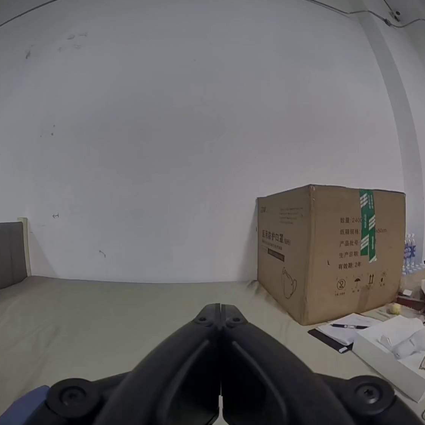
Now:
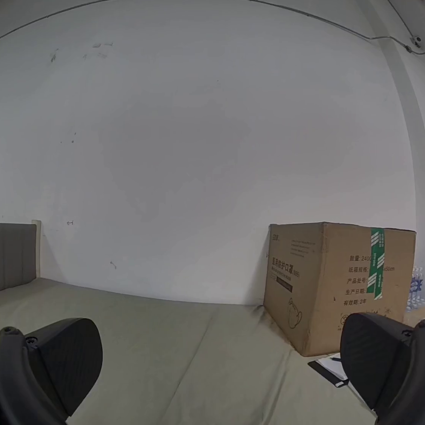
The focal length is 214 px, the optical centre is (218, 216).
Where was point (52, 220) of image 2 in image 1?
[38, 216]
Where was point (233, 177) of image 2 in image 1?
[216, 153]
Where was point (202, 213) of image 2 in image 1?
[187, 192]
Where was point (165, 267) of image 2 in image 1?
[155, 250]
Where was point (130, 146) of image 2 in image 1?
[110, 132]
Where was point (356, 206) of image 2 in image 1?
[343, 175]
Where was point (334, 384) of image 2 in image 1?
[337, 350]
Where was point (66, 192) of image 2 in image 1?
[49, 185]
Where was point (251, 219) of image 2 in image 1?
[237, 194]
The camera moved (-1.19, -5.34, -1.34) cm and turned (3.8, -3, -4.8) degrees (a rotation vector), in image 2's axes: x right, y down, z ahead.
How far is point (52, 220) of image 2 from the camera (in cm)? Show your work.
In image 1: (38, 216)
Lens distortion: too large to triangulate
Depth ≈ 115.1 cm
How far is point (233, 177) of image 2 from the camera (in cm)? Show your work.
In image 1: (216, 153)
Lens distortion: small
Without the rotation = (216, 153) rotated by (-3.8, 3, 4.8) degrees = (232, 169)
Shift in y = 169 − 177 = -8 px, too small to triangulate
Depth ≈ 127.2 cm
